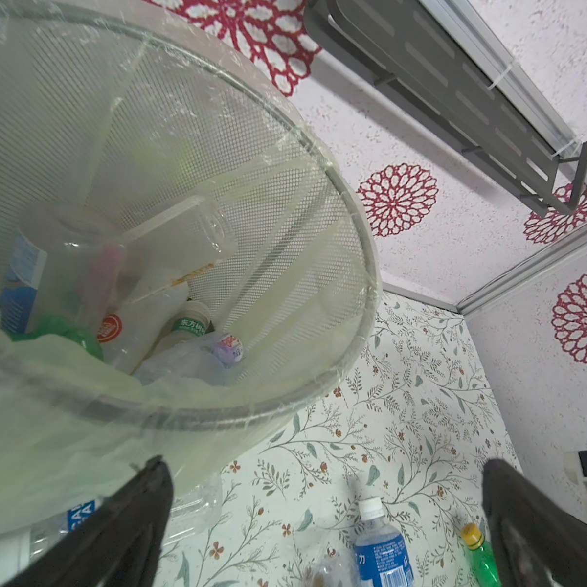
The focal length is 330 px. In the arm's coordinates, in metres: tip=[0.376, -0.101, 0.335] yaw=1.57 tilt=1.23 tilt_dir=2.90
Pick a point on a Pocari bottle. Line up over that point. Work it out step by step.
Pocari bottle: pixel (383, 561)
Spot straight below the gripper: (138, 548)
Error right in the picture ≈ 0.249 m
Error up in the picture ≈ -0.007 m
Picture right, in the arm's axes = (cos(yaw), sin(yaw)) = (cos(1.57), sin(1.57)) = (0.001, 1.000)
Picture up, in the arm's axes = (-sin(yaw), cos(yaw)) = (-1.000, 0.001)
Move = error right · picture right + error up · picture up = 0.249 · (0.001, 1.000) + (-0.007) · (-1.000, 0.001) = (0.007, 0.249) m
New position = tip + move = (0.376, -0.101) + (0.007, 0.249) = (0.383, 0.148) m
Distance to move = √(0.007² + 0.249²) = 0.249 m
Lined up before the move (within 0.02 m)? 0.249 ≥ 0.02, so no
